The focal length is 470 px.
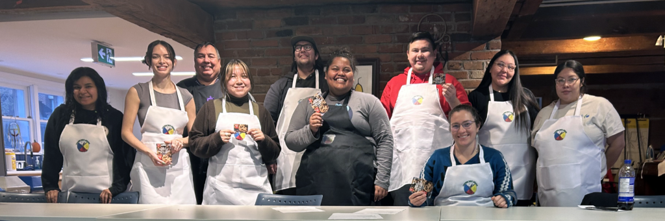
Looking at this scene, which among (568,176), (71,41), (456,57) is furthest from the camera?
(71,41)

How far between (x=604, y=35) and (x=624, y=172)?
12.8 feet

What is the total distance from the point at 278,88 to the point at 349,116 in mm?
886

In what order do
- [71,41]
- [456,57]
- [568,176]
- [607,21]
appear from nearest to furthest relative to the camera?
[568,176], [456,57], [607,21], [71,41]

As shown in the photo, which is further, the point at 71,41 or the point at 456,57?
the point at 71,41

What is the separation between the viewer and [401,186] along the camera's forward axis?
3.51m

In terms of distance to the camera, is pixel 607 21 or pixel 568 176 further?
pixel 607 21

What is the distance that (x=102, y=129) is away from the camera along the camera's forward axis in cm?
356

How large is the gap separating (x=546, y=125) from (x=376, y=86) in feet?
5.30

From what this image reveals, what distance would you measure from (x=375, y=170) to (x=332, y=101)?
0.58 m

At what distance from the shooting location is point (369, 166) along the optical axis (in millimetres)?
3234

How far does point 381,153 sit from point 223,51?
2340 mm

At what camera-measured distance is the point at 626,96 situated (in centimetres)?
915

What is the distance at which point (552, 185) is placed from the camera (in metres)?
3.30

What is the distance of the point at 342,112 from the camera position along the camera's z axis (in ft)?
10.8

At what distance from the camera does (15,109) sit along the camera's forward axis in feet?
36.7

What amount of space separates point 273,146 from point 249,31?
70.9 inches

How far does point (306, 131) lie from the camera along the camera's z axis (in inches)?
127

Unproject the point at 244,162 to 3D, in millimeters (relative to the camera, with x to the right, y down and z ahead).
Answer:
(-625, 373, 3369)

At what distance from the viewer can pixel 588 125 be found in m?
3.27

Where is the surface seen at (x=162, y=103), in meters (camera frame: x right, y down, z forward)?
(-1.27, -0.05, 3.53)

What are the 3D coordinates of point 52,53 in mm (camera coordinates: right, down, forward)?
(-5033, -1026, 8523)

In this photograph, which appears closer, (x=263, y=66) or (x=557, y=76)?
(x=557, y=76)
